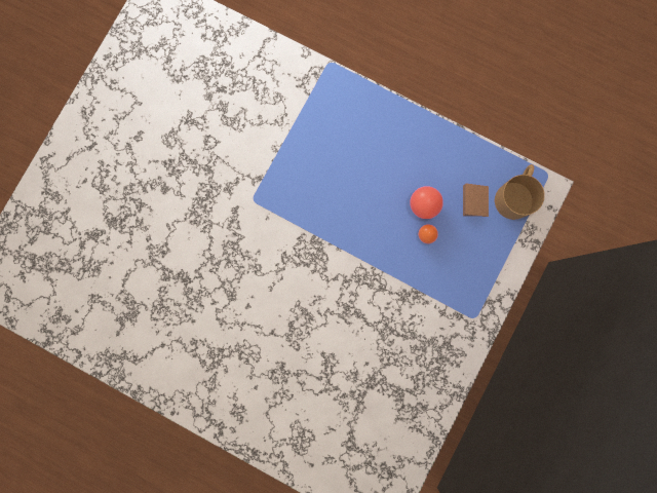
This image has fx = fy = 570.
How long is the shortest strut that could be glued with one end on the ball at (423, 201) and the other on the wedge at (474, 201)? 1.9 in
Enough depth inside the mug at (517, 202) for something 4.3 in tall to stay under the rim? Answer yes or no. no
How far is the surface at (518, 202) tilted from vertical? 90 degrees
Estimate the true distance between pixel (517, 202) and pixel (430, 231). 8.0 in
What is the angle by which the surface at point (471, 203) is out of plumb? 67 degrees
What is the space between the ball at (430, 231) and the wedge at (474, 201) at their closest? 2.6 in
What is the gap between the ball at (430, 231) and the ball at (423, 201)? 0.5 in
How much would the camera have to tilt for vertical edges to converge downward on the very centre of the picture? 6 degrees
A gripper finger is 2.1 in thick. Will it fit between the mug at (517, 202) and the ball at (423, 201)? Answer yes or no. yes
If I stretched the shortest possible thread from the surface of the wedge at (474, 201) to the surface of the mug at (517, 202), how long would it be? 0.5 in
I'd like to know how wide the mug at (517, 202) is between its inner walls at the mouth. 3.1 in
